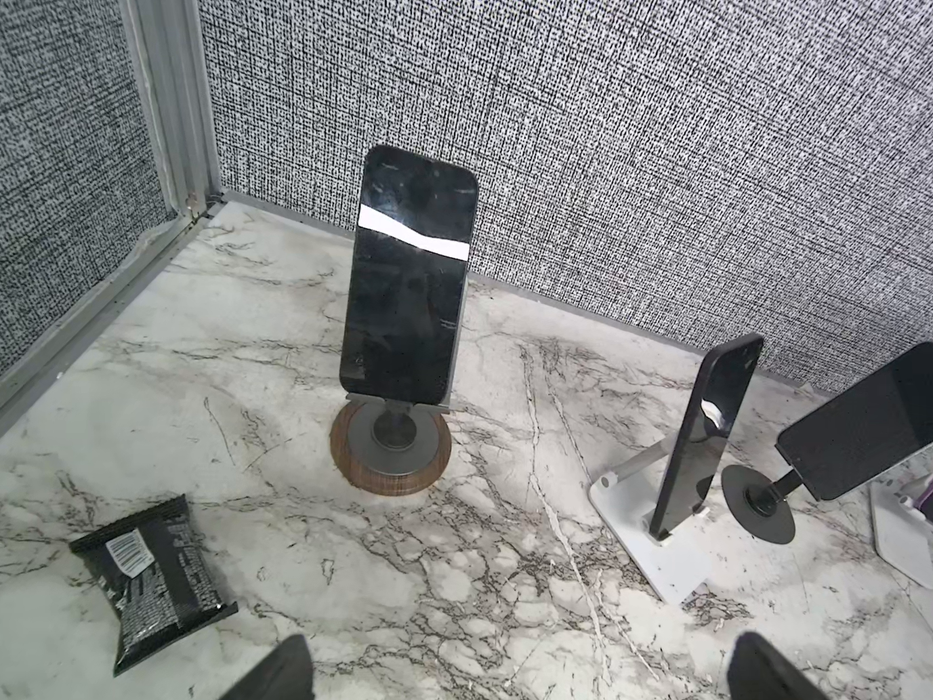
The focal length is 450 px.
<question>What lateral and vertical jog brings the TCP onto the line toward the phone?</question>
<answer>Left 70 mm; up 22 mm.</answer>
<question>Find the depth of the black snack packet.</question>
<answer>About 240 mm.</answer>
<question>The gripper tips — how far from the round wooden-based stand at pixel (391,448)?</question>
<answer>About 277 mm.</answer>
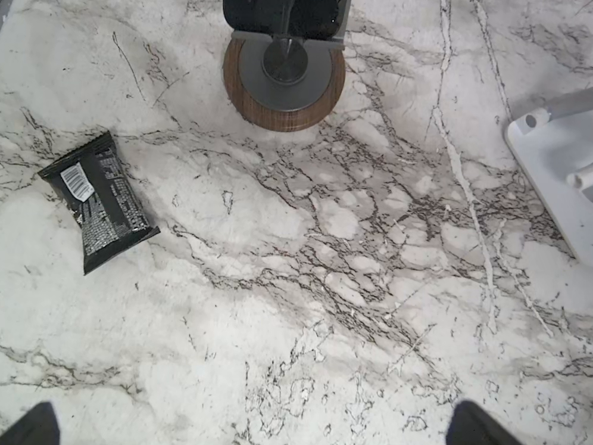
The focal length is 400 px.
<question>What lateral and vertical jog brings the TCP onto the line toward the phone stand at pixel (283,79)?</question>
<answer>Right 28 mm; up 28 mm.</answer>
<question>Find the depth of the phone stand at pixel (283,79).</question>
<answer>About 298 mm.</answer>
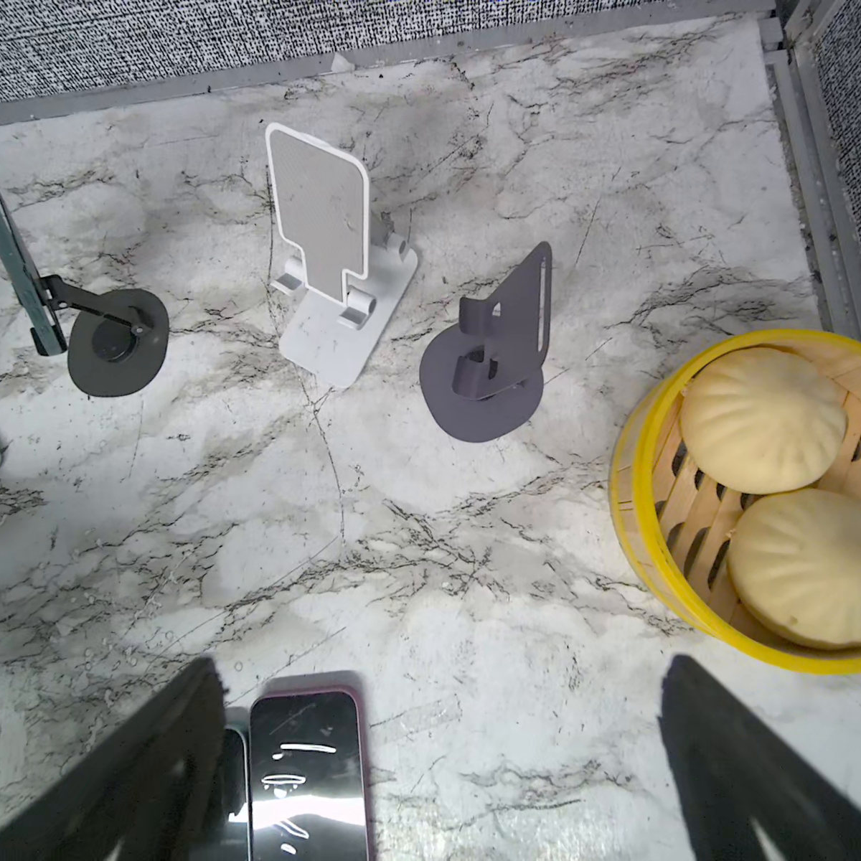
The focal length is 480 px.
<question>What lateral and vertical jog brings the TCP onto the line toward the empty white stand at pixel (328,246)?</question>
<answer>Left 62 mm; up 42 mm.</answer>
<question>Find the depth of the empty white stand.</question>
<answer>About 285 mm.</answer>
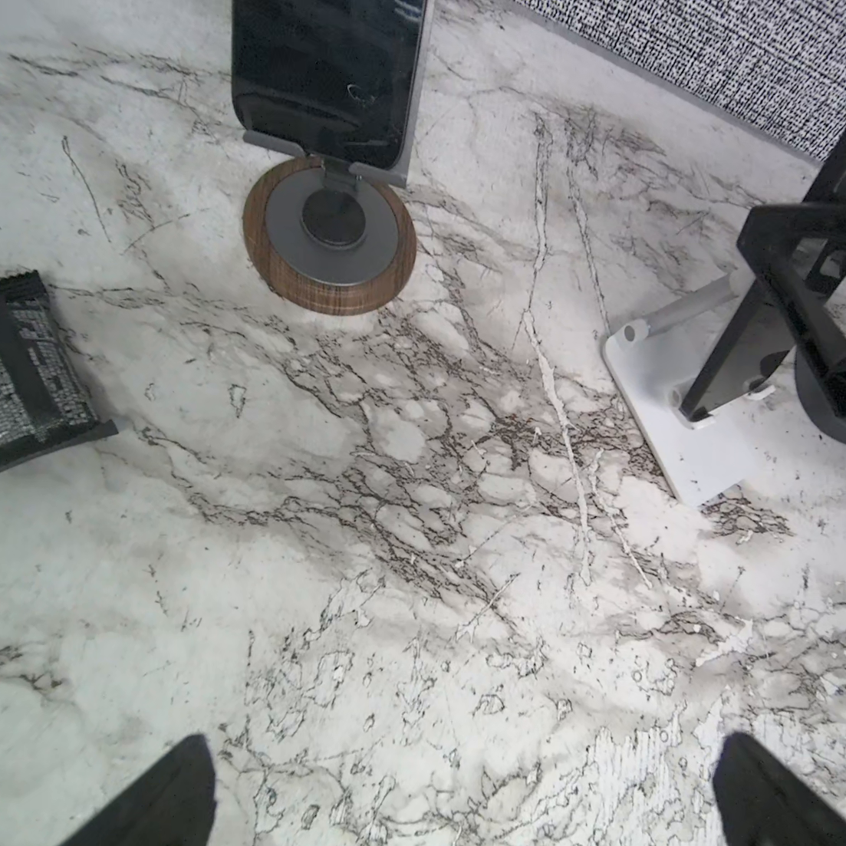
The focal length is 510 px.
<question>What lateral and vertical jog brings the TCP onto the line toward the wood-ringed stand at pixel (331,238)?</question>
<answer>Left 67 mm; up 69 mm.</answer>
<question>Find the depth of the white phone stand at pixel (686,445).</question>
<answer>About 315 mm.</answer>
